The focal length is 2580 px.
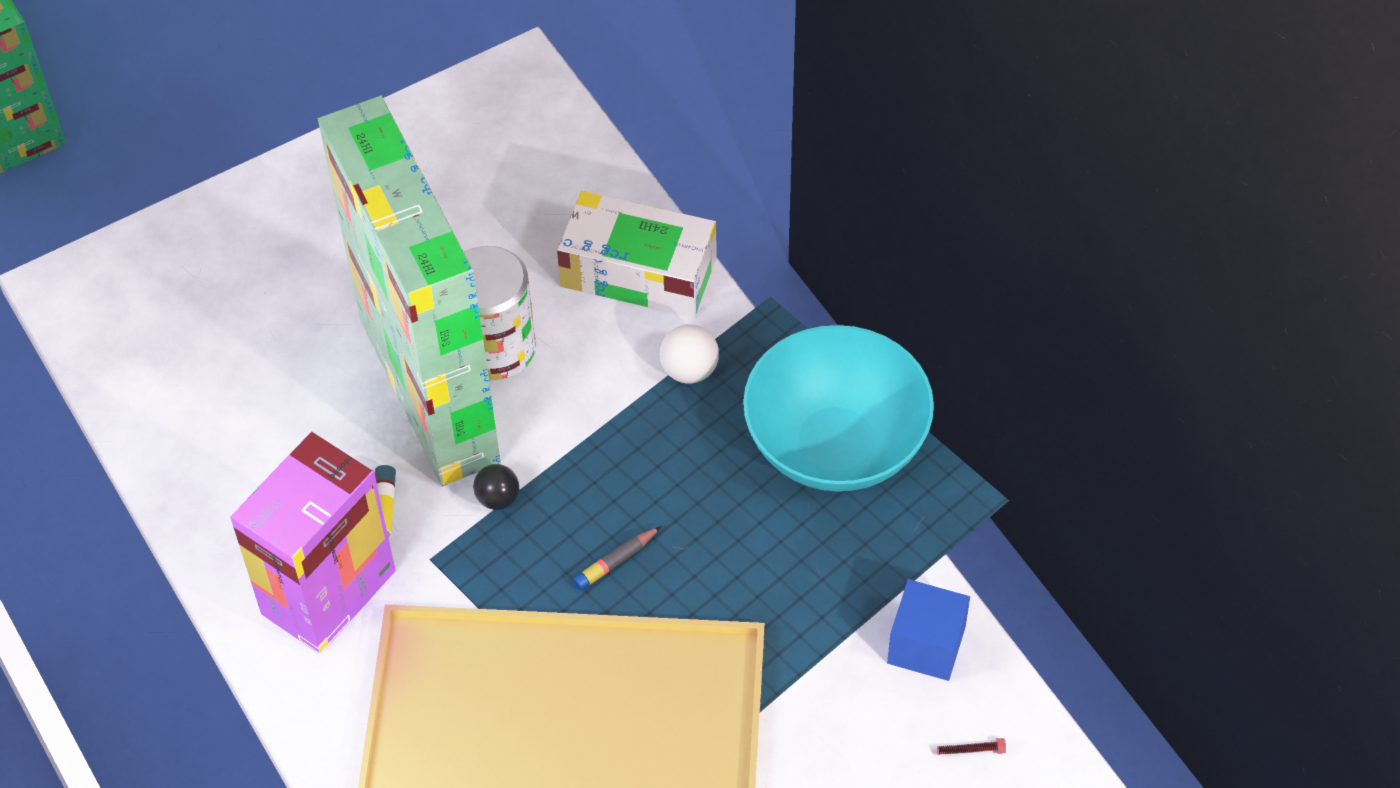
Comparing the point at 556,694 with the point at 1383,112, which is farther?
the point at 556,694

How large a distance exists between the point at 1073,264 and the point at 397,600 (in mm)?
736

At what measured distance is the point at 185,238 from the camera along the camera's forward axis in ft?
7.889

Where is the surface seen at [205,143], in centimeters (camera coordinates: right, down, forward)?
(-62.7, -31.7, 327.6)

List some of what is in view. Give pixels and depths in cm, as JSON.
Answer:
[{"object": "bowl", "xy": [838, 407], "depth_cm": 228.8}, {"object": "box", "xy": [637, 254], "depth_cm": 231.7}]

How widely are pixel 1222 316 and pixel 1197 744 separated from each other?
65.1cm

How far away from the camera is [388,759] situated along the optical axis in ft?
6.906

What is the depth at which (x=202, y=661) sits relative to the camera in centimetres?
286.8

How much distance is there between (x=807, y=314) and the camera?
3119 mm

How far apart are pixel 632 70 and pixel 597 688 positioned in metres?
1.366

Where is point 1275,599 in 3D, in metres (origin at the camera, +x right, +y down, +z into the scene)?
(0.537, 0.192, 2.414)

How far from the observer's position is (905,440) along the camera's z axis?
224.7cm

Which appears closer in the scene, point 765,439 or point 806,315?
point 765,439

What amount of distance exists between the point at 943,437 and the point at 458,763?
3.356 feet

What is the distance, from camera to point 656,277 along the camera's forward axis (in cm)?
231.1

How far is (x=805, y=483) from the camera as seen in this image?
219.3 centimetres

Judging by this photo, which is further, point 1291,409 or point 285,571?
point 1291,409

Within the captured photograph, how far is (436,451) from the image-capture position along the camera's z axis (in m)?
2.204
